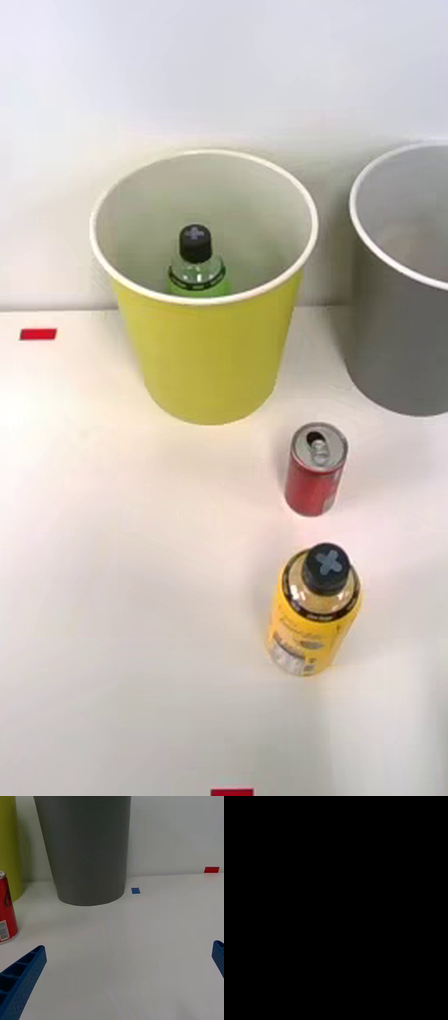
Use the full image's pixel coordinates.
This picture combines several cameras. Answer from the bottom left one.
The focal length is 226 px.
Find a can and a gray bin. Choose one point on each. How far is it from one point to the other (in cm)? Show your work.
Can: pixel (1, 906), depth ~ 33.0 cm
Gray bin: pixel (84, 849), depth ~ 41.6 cm
Offset across the image ~ 14.4 cm
Depth offset = 41.6 - 33.0 = 8.6 cm
Straight-line distance = sqrt(offset across the image**2 + depth offset**2) = sqrt(14.4**2 + 8.6**2) = 16.8 cm
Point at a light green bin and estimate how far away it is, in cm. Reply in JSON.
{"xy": [3, 843], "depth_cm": 44.1}
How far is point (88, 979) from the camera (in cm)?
27.9
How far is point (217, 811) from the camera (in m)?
0.592
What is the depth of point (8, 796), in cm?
43.1
